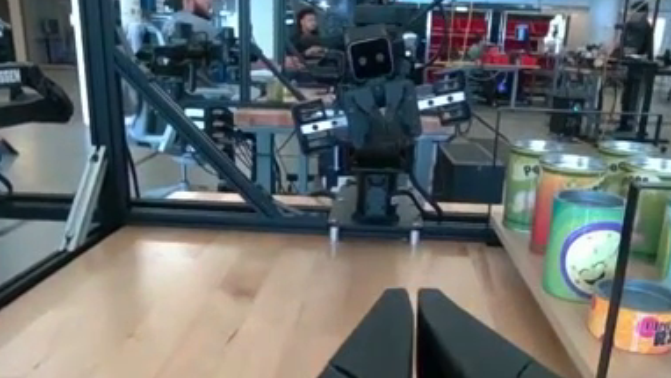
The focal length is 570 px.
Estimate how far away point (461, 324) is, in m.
0.087
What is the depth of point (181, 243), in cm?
73.0
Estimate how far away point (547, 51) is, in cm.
491.6
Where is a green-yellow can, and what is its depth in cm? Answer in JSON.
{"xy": [520, 167], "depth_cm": 66.2}
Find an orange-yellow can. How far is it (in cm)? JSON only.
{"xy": [650, 313], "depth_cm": 39.9}
